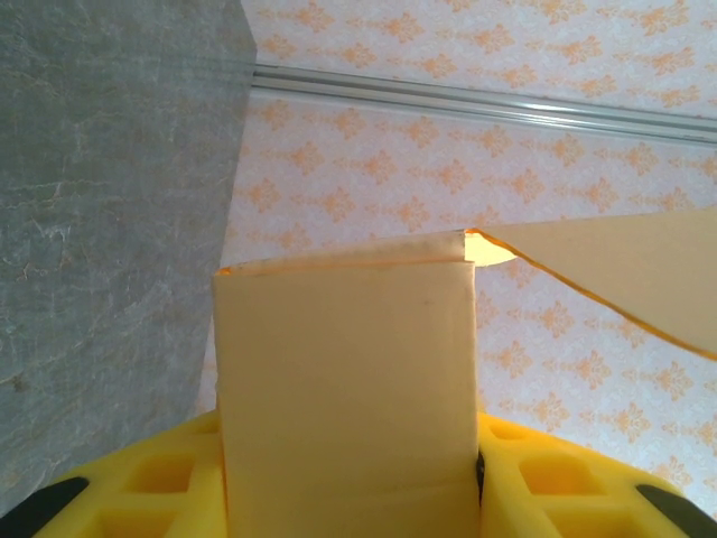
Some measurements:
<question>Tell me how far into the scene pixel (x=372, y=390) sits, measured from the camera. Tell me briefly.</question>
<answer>About 6.6 cm.</answer>
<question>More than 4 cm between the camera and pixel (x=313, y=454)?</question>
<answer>Yes.</answer>
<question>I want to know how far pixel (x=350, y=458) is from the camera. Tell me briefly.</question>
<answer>Close to 6.6 cm.</answer>
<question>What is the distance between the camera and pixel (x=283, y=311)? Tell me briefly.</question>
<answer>Estimated at 6.4 cm.</answer>
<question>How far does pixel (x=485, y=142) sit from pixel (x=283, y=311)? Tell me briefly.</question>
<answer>About 74.1 cm apart.</answer>
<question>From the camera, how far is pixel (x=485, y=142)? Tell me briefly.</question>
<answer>Roughly 73.4 cm.</answer>
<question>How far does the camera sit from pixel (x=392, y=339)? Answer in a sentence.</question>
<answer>It's about 6.5 cm away.</answer>
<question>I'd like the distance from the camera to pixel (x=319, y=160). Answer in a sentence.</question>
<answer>That's 73.3 cm.</answer>
